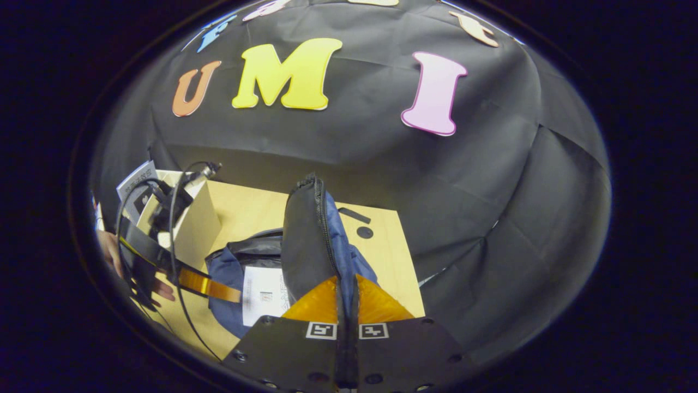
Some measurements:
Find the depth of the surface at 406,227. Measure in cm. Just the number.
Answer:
73.5
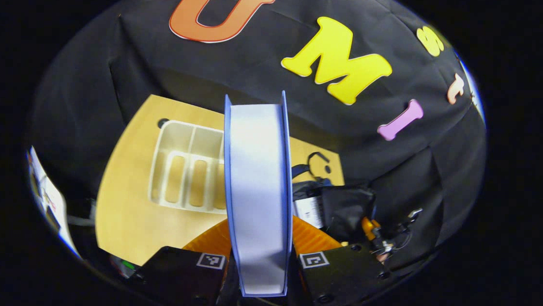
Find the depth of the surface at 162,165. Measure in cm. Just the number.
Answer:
36.3
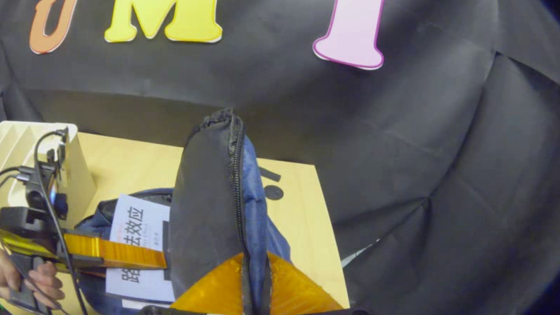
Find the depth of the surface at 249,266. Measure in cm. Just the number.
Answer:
11.6
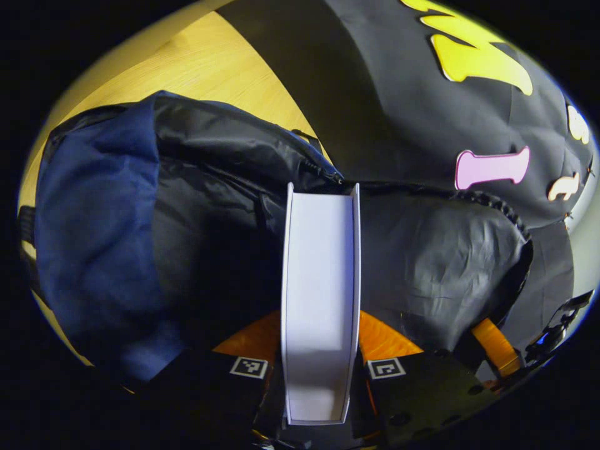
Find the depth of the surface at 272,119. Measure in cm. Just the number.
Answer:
30.4
